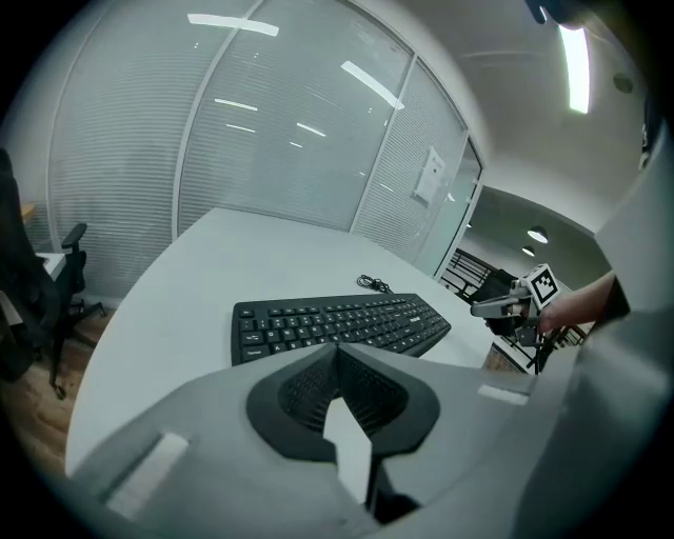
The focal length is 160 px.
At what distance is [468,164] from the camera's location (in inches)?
59.98

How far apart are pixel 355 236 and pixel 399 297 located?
2.685 ft

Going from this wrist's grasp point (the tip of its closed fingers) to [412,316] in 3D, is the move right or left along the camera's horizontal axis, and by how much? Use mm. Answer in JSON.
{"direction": "right", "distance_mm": 159}

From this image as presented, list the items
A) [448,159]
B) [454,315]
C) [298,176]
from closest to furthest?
[454,315] → [298,176] → [448,159]

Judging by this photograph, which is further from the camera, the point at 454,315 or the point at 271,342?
the point at 454,315

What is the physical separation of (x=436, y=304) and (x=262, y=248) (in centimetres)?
60.0

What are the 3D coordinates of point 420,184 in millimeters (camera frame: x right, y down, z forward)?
(776, -794, 1311)

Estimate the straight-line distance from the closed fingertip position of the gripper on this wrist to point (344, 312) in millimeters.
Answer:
167

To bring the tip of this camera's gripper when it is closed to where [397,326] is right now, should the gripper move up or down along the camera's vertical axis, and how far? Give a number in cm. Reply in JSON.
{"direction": "down", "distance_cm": 5.8}

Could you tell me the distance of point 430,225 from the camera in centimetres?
169.4

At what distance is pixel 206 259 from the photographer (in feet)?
1.021

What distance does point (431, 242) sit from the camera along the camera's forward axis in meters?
1.882

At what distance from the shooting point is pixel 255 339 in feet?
0.545

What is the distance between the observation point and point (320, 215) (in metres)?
1.033

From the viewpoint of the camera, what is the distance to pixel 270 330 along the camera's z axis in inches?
7.41

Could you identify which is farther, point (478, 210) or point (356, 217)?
point (478, 210)

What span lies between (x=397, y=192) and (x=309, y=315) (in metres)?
1.348

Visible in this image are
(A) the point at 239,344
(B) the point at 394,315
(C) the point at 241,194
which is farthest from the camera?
(C) the point at 241,194

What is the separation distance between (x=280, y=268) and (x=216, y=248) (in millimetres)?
192

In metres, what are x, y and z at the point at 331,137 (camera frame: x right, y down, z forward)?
(-0.046, -0.789, 0.796)

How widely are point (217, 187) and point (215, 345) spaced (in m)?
0.869

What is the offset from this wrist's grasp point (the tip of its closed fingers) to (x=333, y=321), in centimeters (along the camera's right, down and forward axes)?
(-1.7, 3.0, 13.1)

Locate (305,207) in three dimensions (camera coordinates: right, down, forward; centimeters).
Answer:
(-20.9, -38.3, 96.0)

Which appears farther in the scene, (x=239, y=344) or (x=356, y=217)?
(x=356, y=217)

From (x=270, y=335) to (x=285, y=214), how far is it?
884 mm

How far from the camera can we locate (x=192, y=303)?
0.196 m

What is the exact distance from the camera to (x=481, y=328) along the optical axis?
42.2cm
